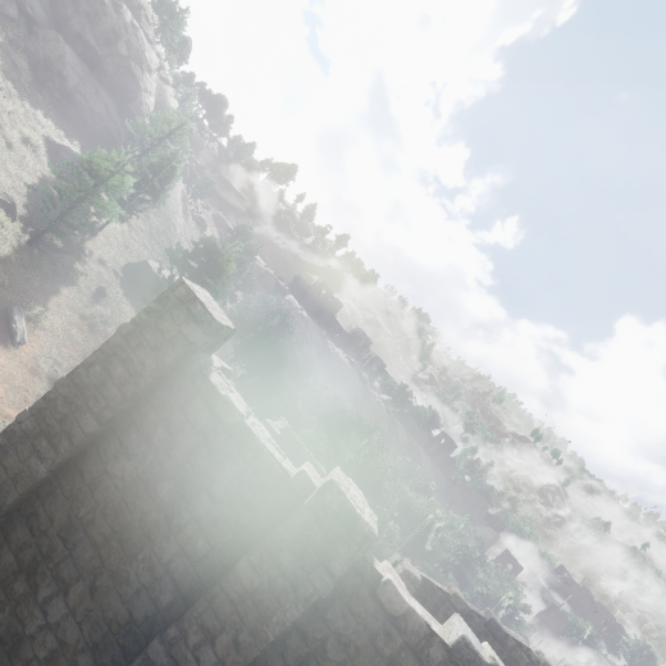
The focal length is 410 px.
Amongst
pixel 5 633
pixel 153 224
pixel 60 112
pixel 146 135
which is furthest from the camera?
pixel 153 224

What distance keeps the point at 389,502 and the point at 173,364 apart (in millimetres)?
53905

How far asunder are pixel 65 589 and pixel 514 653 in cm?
1523

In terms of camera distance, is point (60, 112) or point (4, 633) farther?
point (60, 112)

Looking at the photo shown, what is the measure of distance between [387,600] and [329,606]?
103 centimetres

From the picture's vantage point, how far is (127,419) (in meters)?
8.40

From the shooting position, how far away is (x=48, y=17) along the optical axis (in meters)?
43.0

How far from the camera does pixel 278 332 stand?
48.6 metres

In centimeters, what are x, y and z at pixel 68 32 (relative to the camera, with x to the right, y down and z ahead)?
(-2933, -3327, 4415)

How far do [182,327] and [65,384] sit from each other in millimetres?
2618

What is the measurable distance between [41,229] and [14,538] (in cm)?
2714

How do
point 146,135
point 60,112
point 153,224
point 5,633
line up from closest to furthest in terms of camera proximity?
point 5,633
point 60,112
point 146,135
point 153,224

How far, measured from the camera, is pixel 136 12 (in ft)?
194

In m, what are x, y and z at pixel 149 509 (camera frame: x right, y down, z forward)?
(-3.57, 3.39, 8.02)

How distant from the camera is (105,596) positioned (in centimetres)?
784

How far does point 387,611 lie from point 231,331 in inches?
240

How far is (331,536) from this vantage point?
720 cm

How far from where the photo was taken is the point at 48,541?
8.13m

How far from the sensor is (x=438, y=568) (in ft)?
215

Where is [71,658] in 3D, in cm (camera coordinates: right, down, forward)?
(-483, 599, 772)

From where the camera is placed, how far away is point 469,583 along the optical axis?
64.0 metres

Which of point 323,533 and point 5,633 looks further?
point 5,633

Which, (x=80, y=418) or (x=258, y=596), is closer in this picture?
(x=258, y=596)
